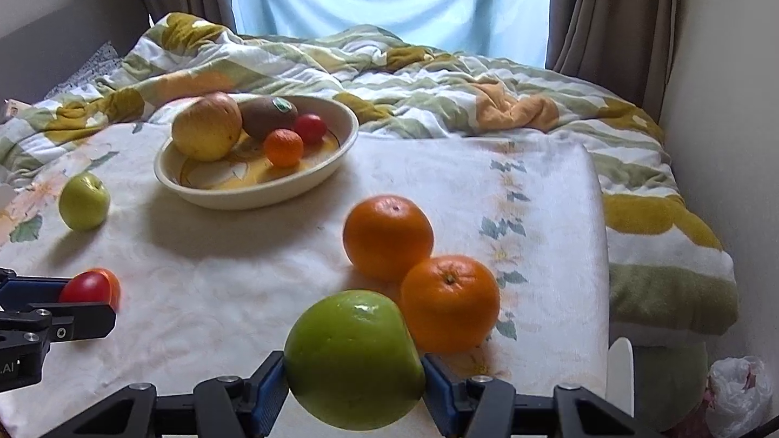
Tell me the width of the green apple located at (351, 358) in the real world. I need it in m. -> 0.041
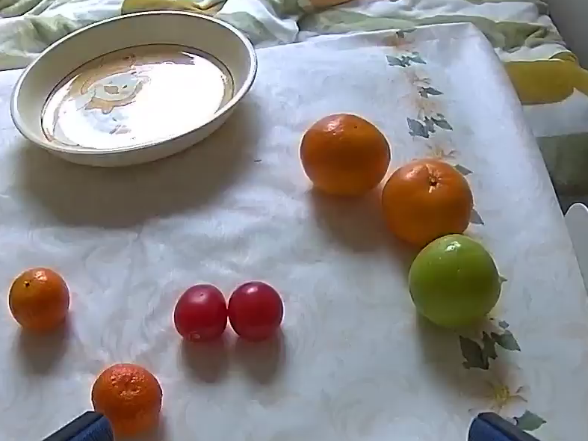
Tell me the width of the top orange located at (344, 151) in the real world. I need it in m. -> 0.057
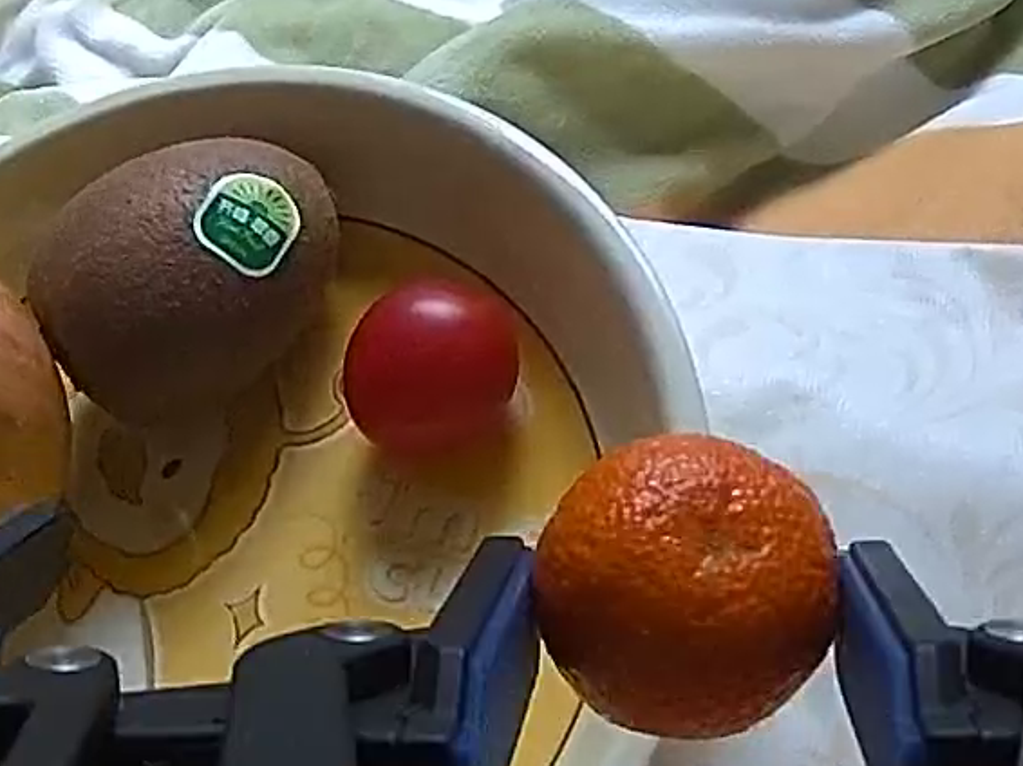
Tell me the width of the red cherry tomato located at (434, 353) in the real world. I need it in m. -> 0.031
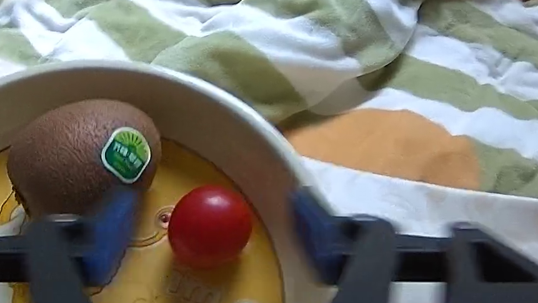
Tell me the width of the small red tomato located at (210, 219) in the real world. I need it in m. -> 0.031
